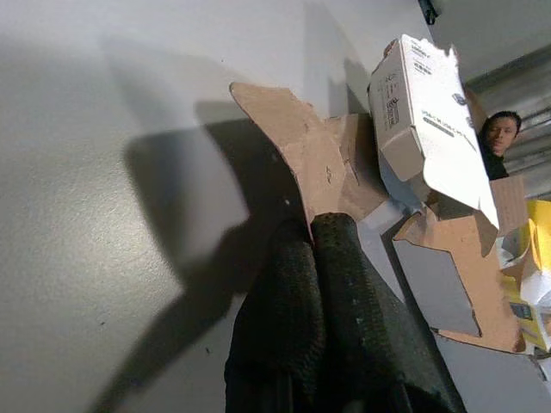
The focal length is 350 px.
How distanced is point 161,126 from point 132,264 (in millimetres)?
40

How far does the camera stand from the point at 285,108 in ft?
0.38

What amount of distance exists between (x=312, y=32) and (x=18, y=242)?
0.614ft

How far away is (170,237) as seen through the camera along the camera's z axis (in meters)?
0.09

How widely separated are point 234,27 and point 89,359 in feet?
0.42

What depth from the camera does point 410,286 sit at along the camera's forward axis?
0.18 meters

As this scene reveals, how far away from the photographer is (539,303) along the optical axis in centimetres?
27.2

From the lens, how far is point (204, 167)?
0.10 m

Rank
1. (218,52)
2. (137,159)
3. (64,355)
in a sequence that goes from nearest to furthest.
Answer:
(64,355) < (137,159) < (218,52)

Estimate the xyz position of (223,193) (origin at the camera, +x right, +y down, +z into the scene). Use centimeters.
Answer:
(-1.6, -0.5, 10.6)

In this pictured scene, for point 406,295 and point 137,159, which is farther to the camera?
point 406,295

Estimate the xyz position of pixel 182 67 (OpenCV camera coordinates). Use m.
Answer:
(-0.030, -0.044, 0.110)

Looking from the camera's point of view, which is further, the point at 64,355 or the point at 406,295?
the point at 406,295

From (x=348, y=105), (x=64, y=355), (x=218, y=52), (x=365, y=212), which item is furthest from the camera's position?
(x=348, y=105)

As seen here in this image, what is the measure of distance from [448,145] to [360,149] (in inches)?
1.62

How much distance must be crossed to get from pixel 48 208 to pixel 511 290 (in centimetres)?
32.7

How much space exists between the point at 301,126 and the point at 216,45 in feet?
0.15

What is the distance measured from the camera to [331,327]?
61 millimetres

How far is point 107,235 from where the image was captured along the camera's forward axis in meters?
0.08

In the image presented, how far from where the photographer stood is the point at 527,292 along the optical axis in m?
0.28

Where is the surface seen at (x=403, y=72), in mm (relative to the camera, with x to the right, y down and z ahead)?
(62, -67, 173)

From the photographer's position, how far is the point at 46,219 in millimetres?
69

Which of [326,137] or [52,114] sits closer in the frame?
[52,114]
